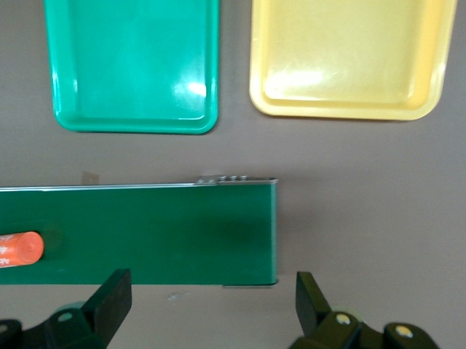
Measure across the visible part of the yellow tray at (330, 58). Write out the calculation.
True size ≈ 26.5 cm
Opposite edges: (251, 60), (445, 60)
Apparent size = 445 − 251 = 194 px
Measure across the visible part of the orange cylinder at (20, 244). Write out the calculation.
True size ≈ 4.5 cm
Opposite edges: (19, 233), (23, 265)
Apparent size = √((23 − 19)² + (265 − 233)²) = 32 px
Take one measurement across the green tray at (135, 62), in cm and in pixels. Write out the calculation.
True size ≈ 25.1 cm
Opposite edges: (50, 66), (217, 66)
Apparent size = 217 − 50 = 167 px
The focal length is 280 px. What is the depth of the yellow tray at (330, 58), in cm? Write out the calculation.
Distance = focal length × true size / apparent size = 280 × 26.5 / 194 = 38.2 cm
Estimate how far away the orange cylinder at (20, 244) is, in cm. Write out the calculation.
Distance = focal length × true size / apparent size = 280 × 4.5 / 32 = 39.4 cm
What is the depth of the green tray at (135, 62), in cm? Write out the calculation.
Distance = focal length × true size / apparent size = 280 × 25.1 / 167 = 42.1 cm
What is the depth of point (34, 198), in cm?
40.6
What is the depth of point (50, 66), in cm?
41.8
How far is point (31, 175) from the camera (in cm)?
47.6
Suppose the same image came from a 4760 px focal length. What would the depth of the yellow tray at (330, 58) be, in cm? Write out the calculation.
Distance = focal length × true size / apparent size = 4760 × 26.5 / 194 = 650.2 cm
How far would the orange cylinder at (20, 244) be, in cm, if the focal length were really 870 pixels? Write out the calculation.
Distance = focal length × true size / apparent size = 870 × 4.5 / 32 = 122.3 cm
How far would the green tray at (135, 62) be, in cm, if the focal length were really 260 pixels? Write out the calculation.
Distance = focal length × true size / apparent size = 260 × 25.1 / 167 = 39.1 cm
